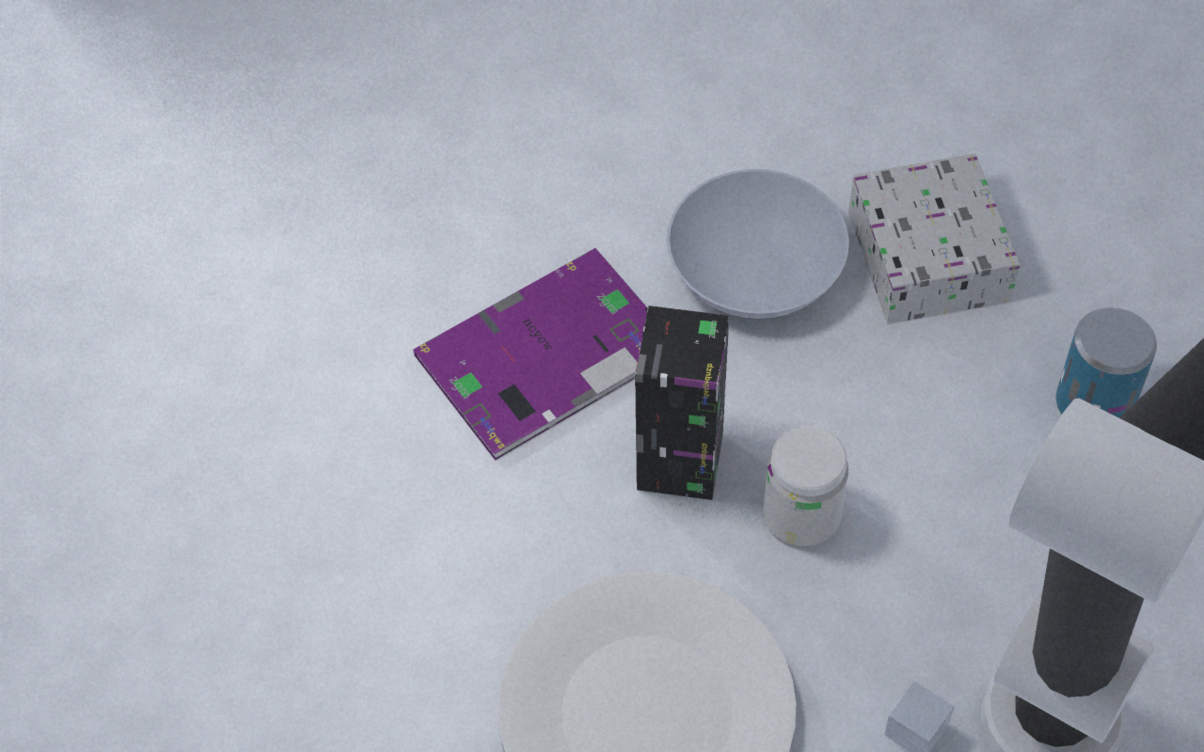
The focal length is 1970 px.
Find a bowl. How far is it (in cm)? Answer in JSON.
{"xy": [757, 242], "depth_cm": 199.8}
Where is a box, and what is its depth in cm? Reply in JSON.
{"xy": [932, 238], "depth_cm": 192.3}
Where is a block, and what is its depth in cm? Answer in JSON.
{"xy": [919, 719], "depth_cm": 166.8}
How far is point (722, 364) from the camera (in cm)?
170.9
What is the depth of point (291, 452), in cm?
187.6
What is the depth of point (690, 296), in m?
1.968
